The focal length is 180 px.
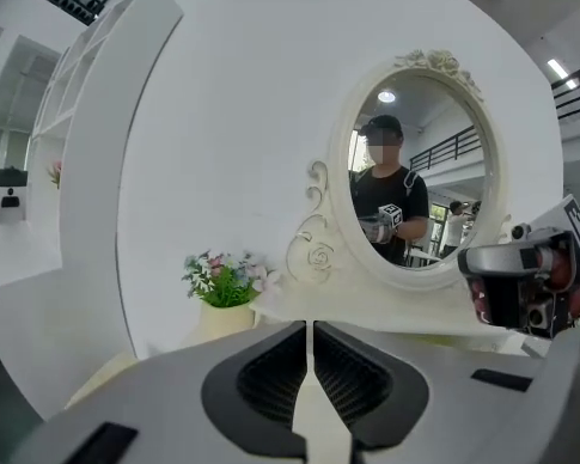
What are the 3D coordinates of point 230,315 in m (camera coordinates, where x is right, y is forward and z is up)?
(-0.127, 0.353, -0.171)

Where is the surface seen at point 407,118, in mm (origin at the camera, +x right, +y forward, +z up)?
(304, 374, 309)

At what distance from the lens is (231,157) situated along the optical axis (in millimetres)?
473

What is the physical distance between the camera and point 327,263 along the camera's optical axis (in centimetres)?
42.7

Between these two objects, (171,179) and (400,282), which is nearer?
(400,282)

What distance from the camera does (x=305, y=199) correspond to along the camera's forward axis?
0.433 meters

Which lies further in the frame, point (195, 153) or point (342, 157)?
point (195, 153)

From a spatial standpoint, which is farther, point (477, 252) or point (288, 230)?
point (288, 230)

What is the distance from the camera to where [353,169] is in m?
0.415

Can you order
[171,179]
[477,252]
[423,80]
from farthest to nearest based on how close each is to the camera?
[171,179] > [423,80] > [477,252]

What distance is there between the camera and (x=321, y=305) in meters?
0.422

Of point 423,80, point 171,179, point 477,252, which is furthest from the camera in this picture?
point 171,179

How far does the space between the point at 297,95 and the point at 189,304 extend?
71.7 cm

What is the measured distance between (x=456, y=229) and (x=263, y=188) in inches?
21.45

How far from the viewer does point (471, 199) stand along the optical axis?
35.8 cm

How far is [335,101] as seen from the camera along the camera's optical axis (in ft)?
1.271

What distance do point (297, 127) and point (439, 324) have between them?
63.5 centimetres

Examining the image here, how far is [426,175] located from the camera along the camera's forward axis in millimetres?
385

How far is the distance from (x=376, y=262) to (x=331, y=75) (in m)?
0.506

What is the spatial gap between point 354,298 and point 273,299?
0.694 ft

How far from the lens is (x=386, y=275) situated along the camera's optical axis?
0.403 m

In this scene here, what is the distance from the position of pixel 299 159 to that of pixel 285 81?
23.7cm

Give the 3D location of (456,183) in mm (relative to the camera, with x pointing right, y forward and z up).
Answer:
(455, 366, 138)
